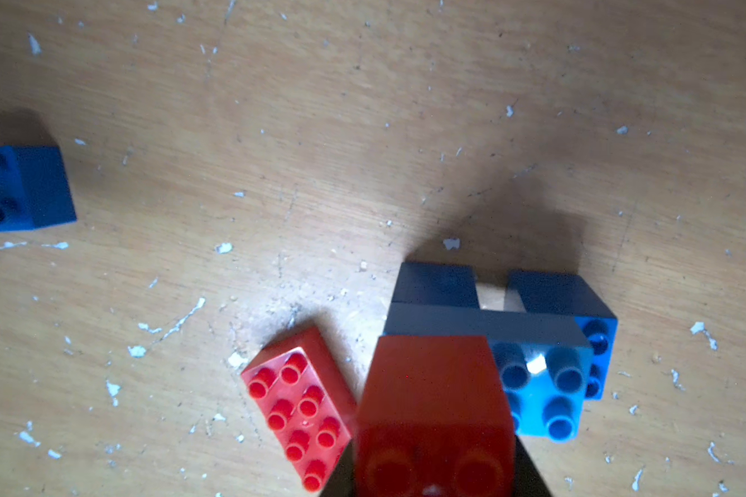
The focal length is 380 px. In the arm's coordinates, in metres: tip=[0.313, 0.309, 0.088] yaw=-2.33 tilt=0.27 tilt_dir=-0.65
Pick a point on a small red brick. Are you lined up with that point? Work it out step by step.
Small red brick: at (432, 420)
Going straight down, the gripper lands at: (423, 457)
Offset right in the image ≈ 0.003 m
Offset up in the image ≈ 0.025 m
Image right, in the arm's axes = (cos(yaw), sin(yaw)) = (cos(-2.33), sin(-2.33)) = (-0.688, -0.725)
Image up, in the arm's axes = (-sin(yaw), cos(yaw)) = (0.725, -0.688)
Move = offset right × image right + offset up × image up = 0.003 × (-0.688, -0.725) + 0.025 × (0.725, -0.688) = (0.016, -0.019) m
Goal = tip + move = (0.313, 0.309) + (0.016, -0.019) = (0.329, 0.290) m
Length of the move = √(0.016² + (-0.019)²) = 0.025 m
Lined up (within 0.02 m)? 0.025 ≥ 0.02, so no
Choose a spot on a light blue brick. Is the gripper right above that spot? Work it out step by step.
Light blue brick: at (545, 395)
Going straight down, the gripper lands at: (423, 457)
Offset right in the image ≈ 0.037 m
Offset up in the image ≈ 0.005 m
Image right, in the arm's axes = (cos(yaw), sin(yaw)) = (cos(-2.33), sin(-2.33)) = (-0.688, -0.725)
Image up, in the arm's axes = (-sin(yaw), cos(yaw)) = (0.725, -0.688)
Move = offset right × image right + offset up × image up = 0.037 × (-0.688, -0.725) + 0.005 × (0.725, -0.688) = (-0.022, -0.030) m
Goal = tip + move = (0.313, 0.309) + (-0.022, -0.030) = (0.291, 0.279) m
Length of the move = √((-0.022)² + (-0.030)²) = 0.037 m
Lined up (within 0.02 m)? 0.037 ≥ 0.02, so no
